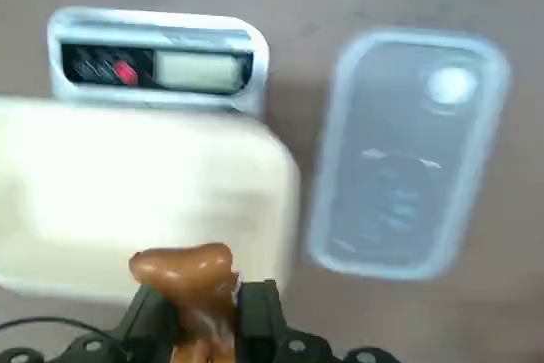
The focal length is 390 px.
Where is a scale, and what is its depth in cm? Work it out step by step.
Location: (134, 57)
Edges: (49, 51), (267, 68)
Apparent size = √((267 - 49)² + (68 - 51)²) = 219 px
Physical size ≈ 15.4 cm
Distance = focal length × physical size / apparent size = 390 × 15.4 / 219 = 27.4 cm
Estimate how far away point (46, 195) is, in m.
0.284
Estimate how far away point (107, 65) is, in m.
0.270
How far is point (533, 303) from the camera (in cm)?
32.3
